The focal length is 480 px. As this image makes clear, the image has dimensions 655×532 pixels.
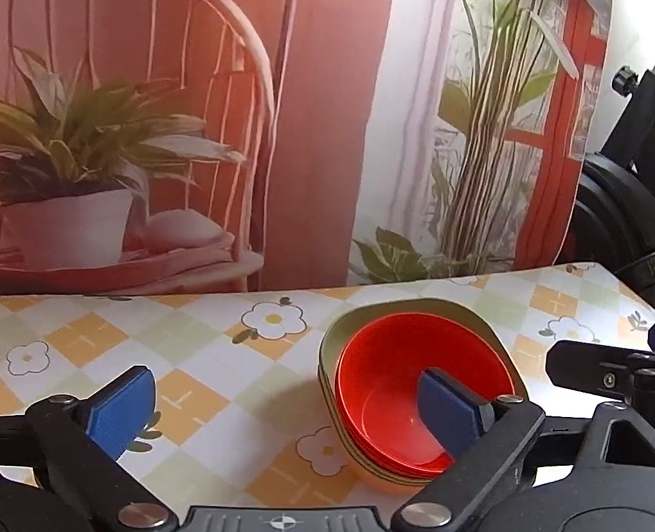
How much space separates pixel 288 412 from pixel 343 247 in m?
0.301

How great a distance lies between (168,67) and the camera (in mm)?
398

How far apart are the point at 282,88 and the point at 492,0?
0.927 feet

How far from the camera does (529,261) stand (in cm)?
75.0

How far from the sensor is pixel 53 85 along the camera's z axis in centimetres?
35.6

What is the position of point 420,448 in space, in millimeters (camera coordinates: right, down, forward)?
(63, 120, 299)

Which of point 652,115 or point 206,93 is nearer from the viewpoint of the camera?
point 206,93

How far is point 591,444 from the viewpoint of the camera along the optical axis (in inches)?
3.02

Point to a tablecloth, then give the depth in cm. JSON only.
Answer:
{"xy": [49, 340], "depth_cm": 36.7}

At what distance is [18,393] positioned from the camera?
313 millimetres

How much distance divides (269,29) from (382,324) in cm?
29.1

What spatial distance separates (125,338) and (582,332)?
46.0cm

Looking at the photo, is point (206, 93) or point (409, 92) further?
point (409, 92)

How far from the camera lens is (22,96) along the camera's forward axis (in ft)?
1.137

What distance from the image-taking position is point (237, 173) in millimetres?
503

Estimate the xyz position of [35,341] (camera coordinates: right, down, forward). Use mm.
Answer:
(-254, 68, 362)

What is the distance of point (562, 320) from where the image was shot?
482 mm

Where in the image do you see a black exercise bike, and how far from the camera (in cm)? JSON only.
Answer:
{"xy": [647, 186], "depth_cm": 68.4}
